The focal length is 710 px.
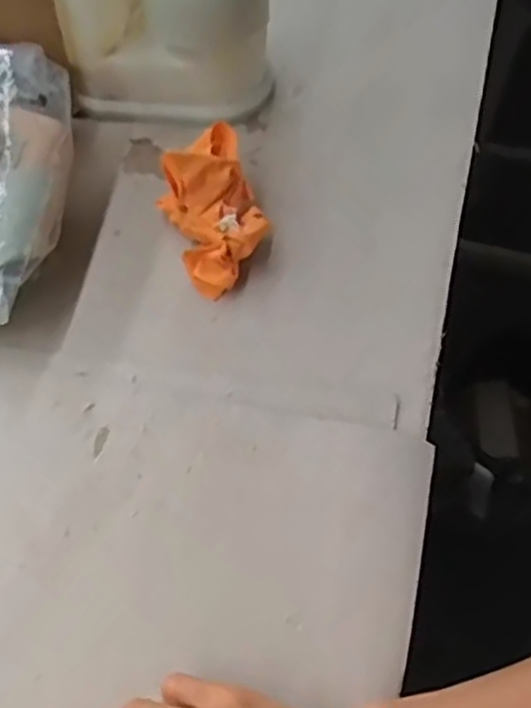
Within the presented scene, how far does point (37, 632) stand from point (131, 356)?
179 mm

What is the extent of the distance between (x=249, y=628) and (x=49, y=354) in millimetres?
219

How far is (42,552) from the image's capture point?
0.38 meters

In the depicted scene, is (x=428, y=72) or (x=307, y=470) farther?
(x=428, y=72)

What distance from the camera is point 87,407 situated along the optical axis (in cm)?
43.5

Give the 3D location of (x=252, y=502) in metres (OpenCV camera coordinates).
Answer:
(-0.008, 0.086, 0.396)

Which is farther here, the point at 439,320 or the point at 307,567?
the point at 439,320

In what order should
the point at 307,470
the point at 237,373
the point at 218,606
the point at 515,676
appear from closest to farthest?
1. the point at 515,676
2. the point at 218,606
3. the point at 307,470
4. the point at 237,373

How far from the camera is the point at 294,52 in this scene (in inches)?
24.03

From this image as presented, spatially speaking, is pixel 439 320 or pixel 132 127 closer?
pixel 439 320

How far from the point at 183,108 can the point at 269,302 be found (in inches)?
7.51

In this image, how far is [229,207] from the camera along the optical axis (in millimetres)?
487

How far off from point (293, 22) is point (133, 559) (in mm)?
439

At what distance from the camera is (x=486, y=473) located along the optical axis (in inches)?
37.26

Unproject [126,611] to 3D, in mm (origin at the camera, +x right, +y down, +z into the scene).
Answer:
(-74, 136, 355)

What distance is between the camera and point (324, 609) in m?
0.36

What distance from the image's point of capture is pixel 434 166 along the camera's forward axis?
0.54 metres

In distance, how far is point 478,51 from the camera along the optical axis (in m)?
0.61

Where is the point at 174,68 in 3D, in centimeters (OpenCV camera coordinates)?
(-6.8, -20.3, 56.9)

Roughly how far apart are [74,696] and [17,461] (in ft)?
0.47

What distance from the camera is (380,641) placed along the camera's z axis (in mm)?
351

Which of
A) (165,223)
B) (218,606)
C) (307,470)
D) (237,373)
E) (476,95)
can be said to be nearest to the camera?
(218,606)
